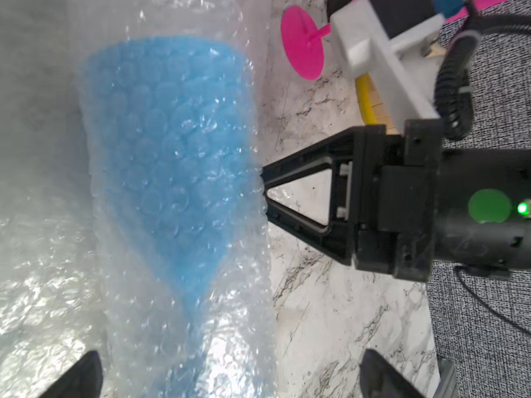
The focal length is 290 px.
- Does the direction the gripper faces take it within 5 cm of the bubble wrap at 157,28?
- no
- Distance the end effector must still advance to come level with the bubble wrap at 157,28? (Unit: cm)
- 6.9 cm
